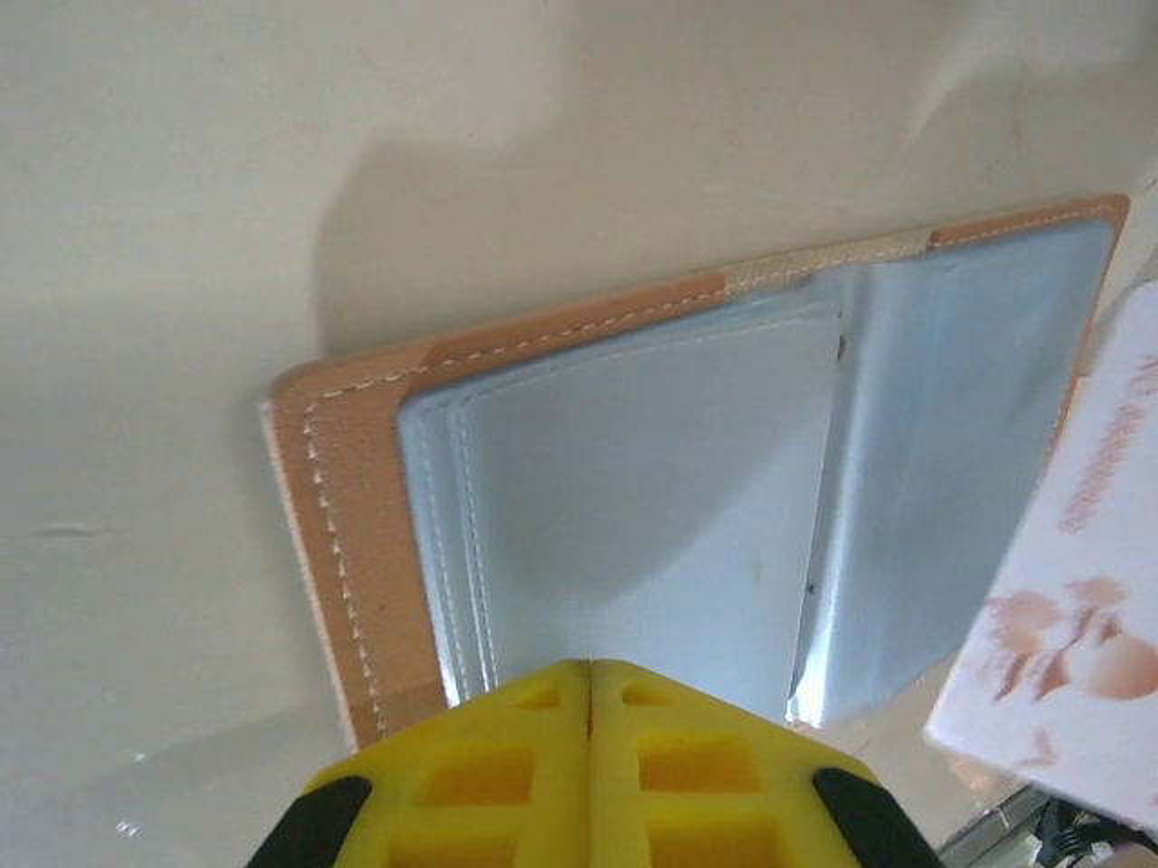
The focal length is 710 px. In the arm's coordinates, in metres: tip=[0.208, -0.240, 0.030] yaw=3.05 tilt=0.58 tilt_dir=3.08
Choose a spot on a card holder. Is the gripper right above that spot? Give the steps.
Card holder: at (746, 480)
Going straight down, the gripper lands at: (563, 664)
Gap right in the picture ≈ 0.031 m
Gap up in the picture ≈ 0.021 m
Picture right, in the arm's axes = (cos(yaw), sin(yaw)) = (cos(3.05), sin(3.05)) = (-0.996, 0.091)
Picture up, in the arm's axes = (-sin(yaw), cos(yaw)) = (-0.091, -0.996)
Move = gap right × picture right + gap up × picture up = 0.031 × (-0.996, 0.091) + 0.021 × (-0.091, -0.996) = (-0.033, -0.018) m
New position = tip + move = (0.208, -0.240) + (-0.033, -0.018) = (0.175, -0.258) m
Distance to move = √((-0.033)² + (-0.018)²) = 0.038 m
Lined up (within 0.02 m)? 0.038 ≥ 0.02, so no
